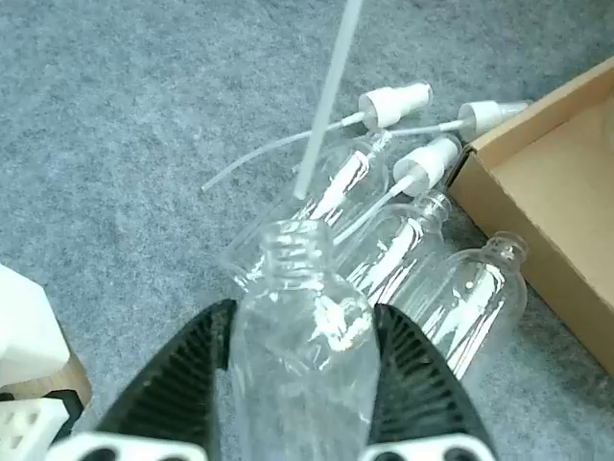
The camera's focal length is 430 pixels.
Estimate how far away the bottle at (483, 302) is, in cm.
19.2
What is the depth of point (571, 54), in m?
0.295
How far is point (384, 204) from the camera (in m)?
0.229
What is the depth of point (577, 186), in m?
0.249
